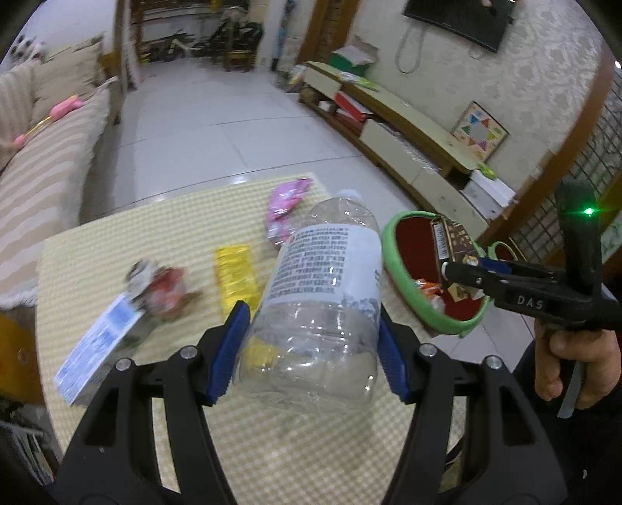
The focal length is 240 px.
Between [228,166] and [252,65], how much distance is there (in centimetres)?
228.9

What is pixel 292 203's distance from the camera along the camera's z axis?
35.5cm

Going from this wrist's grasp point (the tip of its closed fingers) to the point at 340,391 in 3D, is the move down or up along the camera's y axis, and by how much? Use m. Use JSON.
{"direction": "down", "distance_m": 0.019}

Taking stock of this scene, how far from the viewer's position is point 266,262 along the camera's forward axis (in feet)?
1.054

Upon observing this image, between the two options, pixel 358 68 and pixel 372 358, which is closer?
pixel 372 358

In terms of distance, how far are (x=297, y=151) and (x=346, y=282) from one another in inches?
53.96

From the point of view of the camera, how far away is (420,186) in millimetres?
1229

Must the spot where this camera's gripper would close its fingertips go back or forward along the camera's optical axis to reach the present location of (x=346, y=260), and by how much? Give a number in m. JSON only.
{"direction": "back", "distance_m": 0.023}

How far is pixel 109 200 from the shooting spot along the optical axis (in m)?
0.818

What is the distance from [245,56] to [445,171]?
271.0 centimetres

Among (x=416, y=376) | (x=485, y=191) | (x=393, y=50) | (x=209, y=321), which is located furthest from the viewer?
(x=393, y=50)

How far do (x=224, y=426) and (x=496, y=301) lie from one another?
274 millimetres

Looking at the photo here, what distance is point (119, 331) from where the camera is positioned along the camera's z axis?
17.0 cm

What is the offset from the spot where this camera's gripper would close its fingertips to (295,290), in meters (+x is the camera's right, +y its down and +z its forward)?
(-0.005, -0.015, -0.031)

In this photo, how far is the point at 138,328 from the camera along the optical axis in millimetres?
190

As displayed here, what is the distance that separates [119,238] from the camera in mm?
277

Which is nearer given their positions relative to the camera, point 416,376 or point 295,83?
point 416,376

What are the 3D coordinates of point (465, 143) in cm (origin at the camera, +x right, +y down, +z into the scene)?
(100.5, -64.2, 119.2)

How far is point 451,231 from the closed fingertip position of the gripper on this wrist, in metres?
0.167

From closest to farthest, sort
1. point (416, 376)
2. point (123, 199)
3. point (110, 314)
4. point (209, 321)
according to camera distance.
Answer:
point (416, 376), point (110, 314), point (209, 321), point (123, 199)

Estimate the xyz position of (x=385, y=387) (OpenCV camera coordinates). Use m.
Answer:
(0.095, 0.178, 0.248)

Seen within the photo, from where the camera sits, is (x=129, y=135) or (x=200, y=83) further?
(x=200, y=83)

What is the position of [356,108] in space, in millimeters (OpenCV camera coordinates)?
(309, -881, 1362)

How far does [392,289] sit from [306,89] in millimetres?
1993

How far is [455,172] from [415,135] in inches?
11.58

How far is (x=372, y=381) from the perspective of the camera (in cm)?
8.3

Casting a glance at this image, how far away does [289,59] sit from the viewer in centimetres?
225.6
